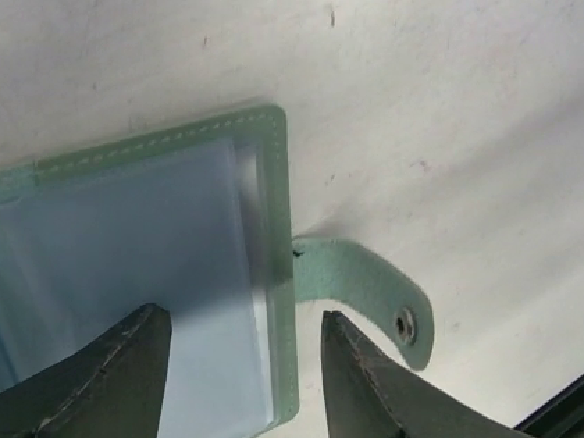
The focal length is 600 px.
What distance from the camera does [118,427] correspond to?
9.9cm

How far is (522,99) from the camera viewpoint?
19.7cm

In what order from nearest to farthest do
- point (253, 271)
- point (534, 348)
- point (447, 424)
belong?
1. point (447, 424)
2. point (253, 271)
3. point (534, 348)

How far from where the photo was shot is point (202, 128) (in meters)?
0.141

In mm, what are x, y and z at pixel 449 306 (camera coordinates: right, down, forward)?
(57, 32, 222)

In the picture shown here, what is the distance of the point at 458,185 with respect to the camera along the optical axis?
197mm

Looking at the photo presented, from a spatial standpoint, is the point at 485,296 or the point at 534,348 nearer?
the point at 485,296

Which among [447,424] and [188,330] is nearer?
[447,424]

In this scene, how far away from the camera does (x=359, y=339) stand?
4.65 inches

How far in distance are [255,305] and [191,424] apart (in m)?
0.042

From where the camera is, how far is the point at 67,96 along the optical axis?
122mm

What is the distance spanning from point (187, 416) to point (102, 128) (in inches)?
3.57

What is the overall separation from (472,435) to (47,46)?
0.333 ft

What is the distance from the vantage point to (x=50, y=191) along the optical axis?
12.7 centimetres

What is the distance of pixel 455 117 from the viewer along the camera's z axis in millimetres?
184

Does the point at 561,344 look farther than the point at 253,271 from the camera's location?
Yes

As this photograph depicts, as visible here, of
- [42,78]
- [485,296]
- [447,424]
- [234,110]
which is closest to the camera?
[447,424]

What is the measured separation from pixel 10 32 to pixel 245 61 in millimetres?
51

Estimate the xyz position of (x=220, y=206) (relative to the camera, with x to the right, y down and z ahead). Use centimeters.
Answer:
(-1.8, -0.3, 15.2)

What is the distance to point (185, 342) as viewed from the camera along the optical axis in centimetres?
16.3

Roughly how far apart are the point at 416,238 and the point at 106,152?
106 mm

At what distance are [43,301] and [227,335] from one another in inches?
2.13

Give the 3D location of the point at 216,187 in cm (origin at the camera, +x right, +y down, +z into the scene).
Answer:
(-1.9, -0.8, 14.9)
